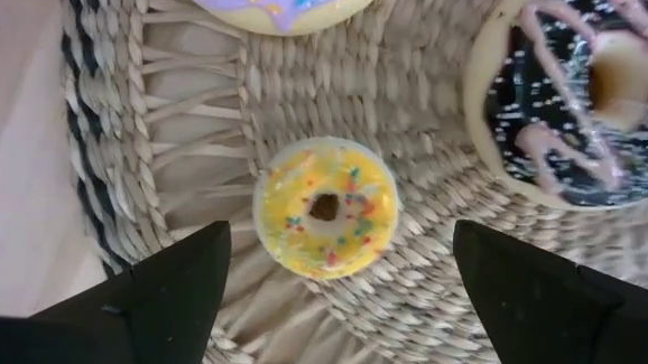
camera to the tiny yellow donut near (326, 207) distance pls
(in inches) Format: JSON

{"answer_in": 4.8}

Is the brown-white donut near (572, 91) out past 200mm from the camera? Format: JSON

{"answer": false}

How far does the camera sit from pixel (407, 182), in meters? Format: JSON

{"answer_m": 0.139}

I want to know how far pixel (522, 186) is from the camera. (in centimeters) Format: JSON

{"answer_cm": 11.8}

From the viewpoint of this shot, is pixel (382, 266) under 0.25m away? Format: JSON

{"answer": true}

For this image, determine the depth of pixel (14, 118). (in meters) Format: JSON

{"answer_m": 0.127}

